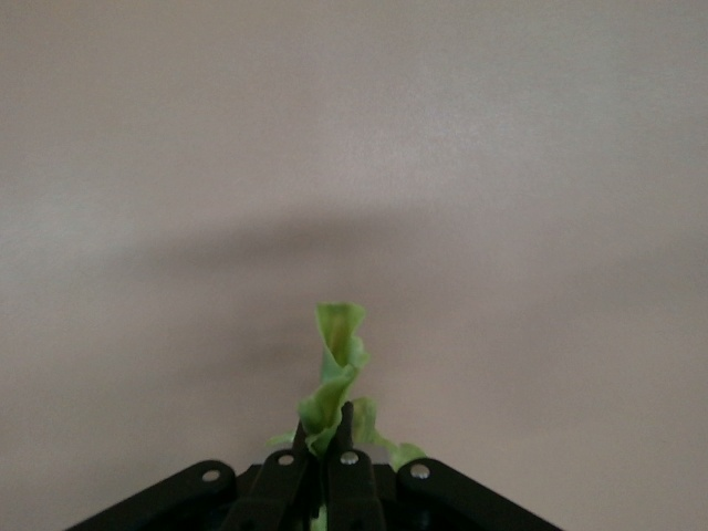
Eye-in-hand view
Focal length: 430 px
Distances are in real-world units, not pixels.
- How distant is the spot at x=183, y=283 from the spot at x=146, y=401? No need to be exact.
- approximately 4 inches
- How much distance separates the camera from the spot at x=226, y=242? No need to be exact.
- approximately 13 inches
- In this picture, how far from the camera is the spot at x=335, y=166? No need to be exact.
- approximately 12 inches
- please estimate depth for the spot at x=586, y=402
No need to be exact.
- approximately 13 inches
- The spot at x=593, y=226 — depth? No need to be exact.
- approximately 12 inches
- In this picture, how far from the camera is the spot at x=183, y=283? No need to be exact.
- approximately 13 inches
